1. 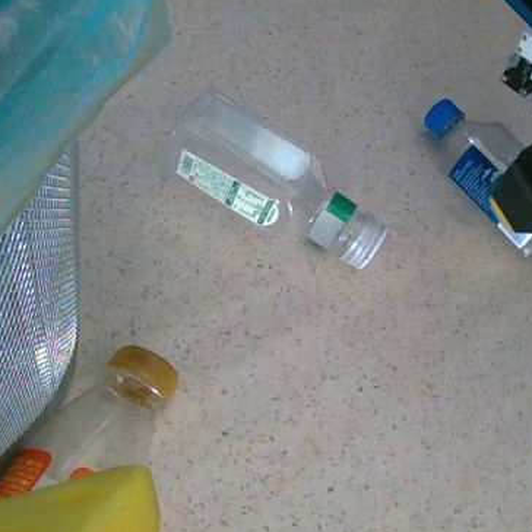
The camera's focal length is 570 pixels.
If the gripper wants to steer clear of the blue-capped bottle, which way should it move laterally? Left
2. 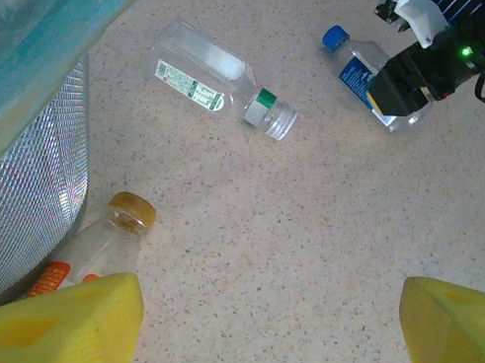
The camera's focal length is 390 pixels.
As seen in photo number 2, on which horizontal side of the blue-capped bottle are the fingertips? Left
